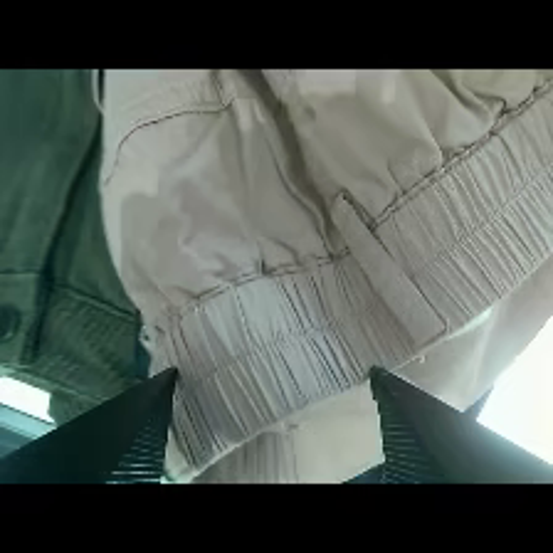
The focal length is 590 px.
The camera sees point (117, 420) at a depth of 5 inches.
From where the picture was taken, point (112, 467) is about 4 inches away.
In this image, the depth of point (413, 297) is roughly 7 inches.
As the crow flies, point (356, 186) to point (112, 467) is 4 inches.
